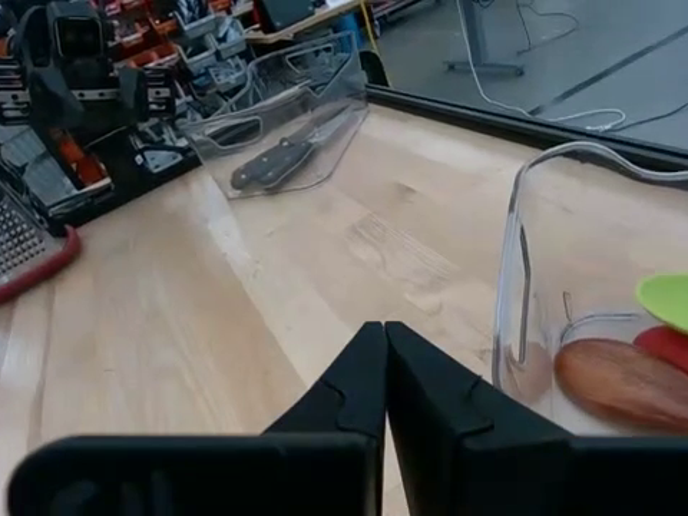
- Need depth of the brown spoon at pixel column 635, row 387 from the camera. (Unit: mm) A rough figure will do.
- 217 millimeters, roughly.
- Compared with pixel column 518, row 63, is pixel column 373, row 232 closer to the camera? Reply YES or NO.
- YES
- what is the distance from camera to pixel column 27, row 354 minus the distance to pixel column 635, row 209
(Unit: mm) A rough figure will do.
- Around 108 millimeters deeper.
- Please estimate how far pixel column 158, row 367 lies from pixel column 635, row 209. (Unit: mm) A rough figure will do.
- About 377 millimeters.
